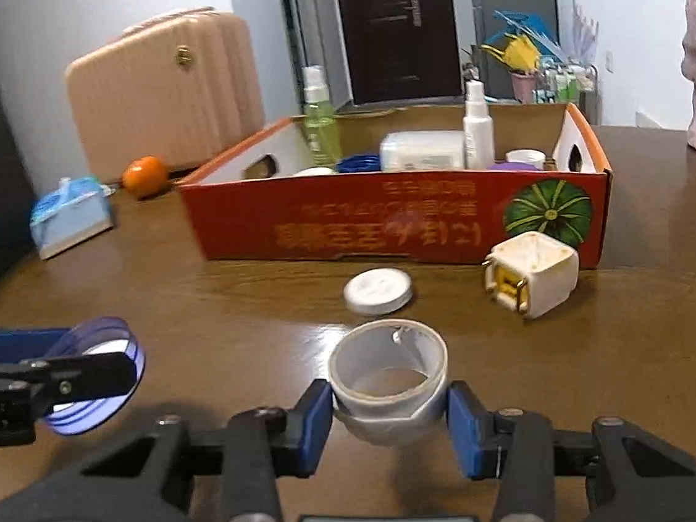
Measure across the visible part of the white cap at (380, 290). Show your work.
Real span ≈ 4.3 cm
Edge pixels: (344, 298), (411, 285)
Apparent span = √((411 - 344)² + (298 - 285)²) = 68 px
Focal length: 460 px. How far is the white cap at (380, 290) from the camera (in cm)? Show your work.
Depth = focal length × real span / apparent span = 460 × 4.3 / 68 = 29.1 cm
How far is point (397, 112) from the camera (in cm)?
48.5
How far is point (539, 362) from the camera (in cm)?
23.0
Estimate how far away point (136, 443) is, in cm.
7.6
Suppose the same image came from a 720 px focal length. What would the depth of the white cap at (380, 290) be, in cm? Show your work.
Depth = focal length × real span / apparent span = 720 × 4.3 / 68 = 45.5 cm
